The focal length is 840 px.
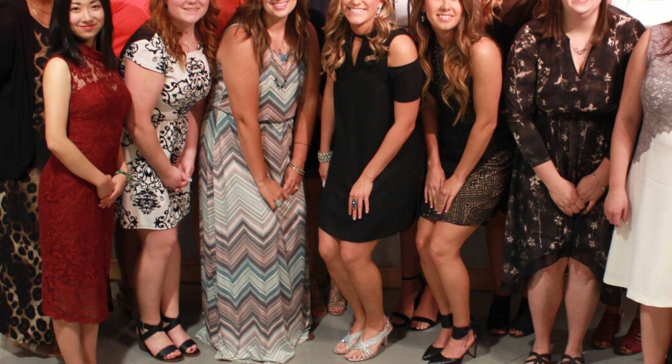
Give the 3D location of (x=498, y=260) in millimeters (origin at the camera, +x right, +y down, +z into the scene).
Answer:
(758, 366, 3876)

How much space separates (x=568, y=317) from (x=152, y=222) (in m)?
1.76

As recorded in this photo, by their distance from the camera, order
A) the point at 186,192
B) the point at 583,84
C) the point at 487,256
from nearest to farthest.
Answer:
the point at 583,84 < the point at 186,192 < the point at 487,256

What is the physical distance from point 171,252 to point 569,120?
5.75ft

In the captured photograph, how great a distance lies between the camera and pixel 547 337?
3453 mm

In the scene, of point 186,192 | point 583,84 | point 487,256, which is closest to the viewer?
point 583,84

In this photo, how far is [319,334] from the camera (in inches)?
156

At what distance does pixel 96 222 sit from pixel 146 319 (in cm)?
70

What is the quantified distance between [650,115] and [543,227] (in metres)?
0.64

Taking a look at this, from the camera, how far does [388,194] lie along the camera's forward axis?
3448 mm

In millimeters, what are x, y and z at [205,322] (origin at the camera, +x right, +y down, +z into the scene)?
(-579, 630, 3905)

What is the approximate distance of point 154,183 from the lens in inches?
139

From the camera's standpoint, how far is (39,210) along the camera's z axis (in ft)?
10.4

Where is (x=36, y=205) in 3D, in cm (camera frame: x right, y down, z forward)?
(-119, 9, 351)

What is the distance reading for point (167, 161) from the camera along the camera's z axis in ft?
11.4

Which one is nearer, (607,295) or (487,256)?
(607,295)

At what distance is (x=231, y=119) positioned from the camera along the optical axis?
3543 millimetres

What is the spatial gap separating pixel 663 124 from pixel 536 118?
540mm

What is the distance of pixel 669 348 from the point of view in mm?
3490

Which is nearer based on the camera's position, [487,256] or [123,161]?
[123,161]

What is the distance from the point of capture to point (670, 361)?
11.3ft

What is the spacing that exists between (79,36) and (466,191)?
158 centimetres

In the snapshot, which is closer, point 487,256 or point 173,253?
point 173,253
